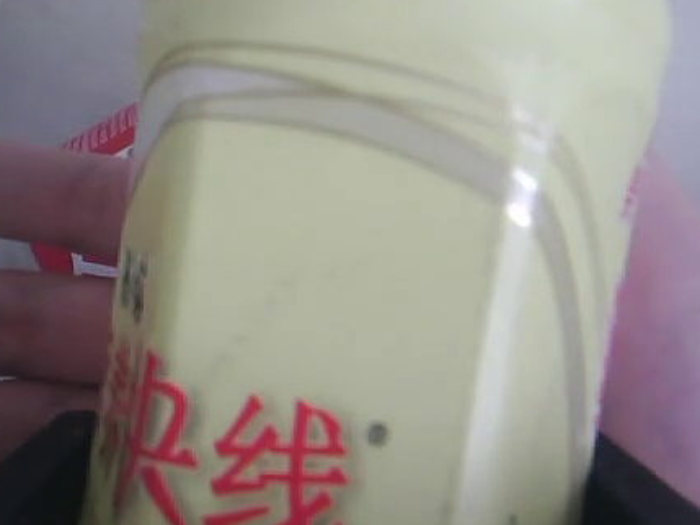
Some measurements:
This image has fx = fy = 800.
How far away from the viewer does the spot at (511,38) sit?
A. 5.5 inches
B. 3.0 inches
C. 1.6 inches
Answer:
B. 3.0 inches
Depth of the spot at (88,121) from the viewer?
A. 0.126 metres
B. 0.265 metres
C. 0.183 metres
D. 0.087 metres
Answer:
B. 0.265 metres
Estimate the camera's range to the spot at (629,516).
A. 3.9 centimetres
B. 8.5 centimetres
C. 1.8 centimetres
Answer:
B. 8.5 centimetres
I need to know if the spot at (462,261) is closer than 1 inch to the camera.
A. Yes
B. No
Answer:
B. No
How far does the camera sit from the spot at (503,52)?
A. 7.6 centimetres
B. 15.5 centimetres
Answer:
A. 7.6 centimetres
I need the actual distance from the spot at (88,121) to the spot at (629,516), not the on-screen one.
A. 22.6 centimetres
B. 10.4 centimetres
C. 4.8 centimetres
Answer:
A. 22.6 centimetres
